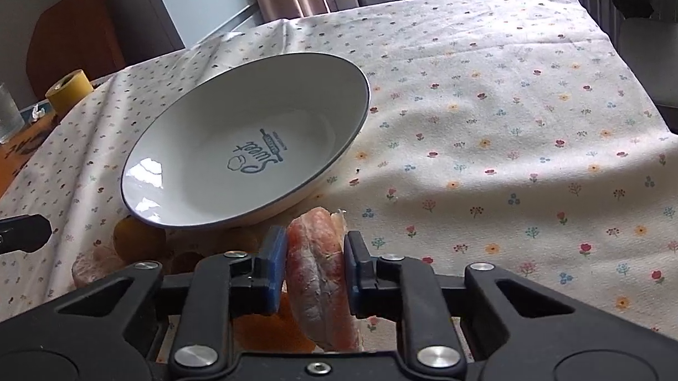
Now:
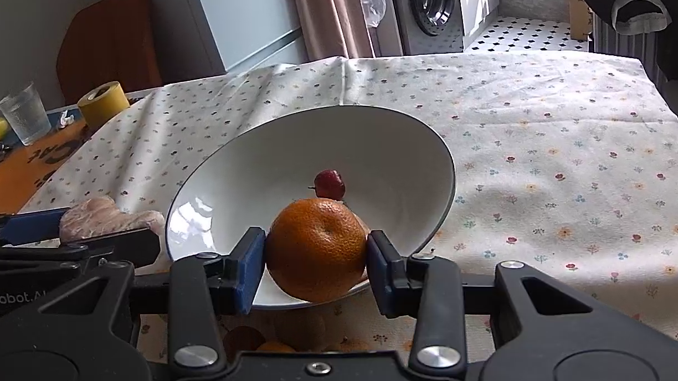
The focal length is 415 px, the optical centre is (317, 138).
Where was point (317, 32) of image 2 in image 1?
[273, 5]
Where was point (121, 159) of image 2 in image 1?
[88, 137]
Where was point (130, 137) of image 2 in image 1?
[95, 117]
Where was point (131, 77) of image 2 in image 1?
[97, 68]
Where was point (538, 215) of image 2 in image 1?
[459, 130]
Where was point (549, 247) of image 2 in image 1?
[468, 157]
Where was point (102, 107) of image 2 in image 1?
[68, 94]
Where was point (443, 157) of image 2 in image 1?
[361, 85]
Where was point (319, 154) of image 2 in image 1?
[257, 102]
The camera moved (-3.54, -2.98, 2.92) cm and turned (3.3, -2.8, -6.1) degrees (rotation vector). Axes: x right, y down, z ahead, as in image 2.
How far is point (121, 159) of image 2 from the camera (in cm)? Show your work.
Same point in image 1: (88, 137)
Lens distortion: too large to triangulate
Depth by eye ≈ 47.4 cm
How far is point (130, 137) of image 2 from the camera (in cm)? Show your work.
Same point in image 1: (95, 117)
Lens distortion: too large to triangulate
Depth by eye ≈ 51.6 cm
